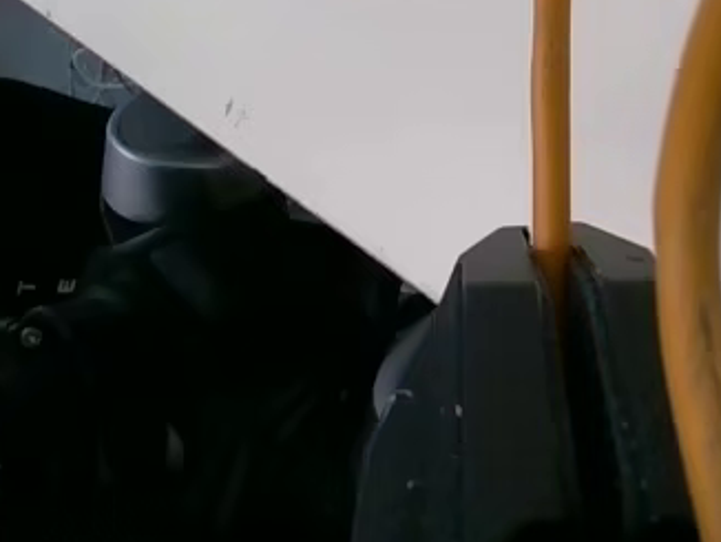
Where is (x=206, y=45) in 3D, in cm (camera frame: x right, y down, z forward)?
(-3.9, -5.8, 22.3)

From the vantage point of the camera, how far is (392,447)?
0.068 meters

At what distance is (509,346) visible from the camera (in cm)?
6.9

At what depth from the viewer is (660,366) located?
6.5 cm

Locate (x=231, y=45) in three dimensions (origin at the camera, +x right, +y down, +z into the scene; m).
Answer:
(-0.032, -0.056, 0.216)

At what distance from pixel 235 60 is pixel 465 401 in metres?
0.166

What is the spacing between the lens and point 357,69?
184 millimetres

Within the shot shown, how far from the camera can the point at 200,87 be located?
0.747 ft

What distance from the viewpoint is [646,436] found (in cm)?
6.1

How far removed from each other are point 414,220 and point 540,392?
0.368 ft

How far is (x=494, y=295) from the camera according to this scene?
7.5 cm

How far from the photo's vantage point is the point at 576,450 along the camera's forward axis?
0.227ft

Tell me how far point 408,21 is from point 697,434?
13.0 cm

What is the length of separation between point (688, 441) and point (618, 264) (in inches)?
0.85

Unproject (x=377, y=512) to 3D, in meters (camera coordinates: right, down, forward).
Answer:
(0.001, 0.017, 0.065)

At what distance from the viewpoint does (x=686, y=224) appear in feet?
0.204
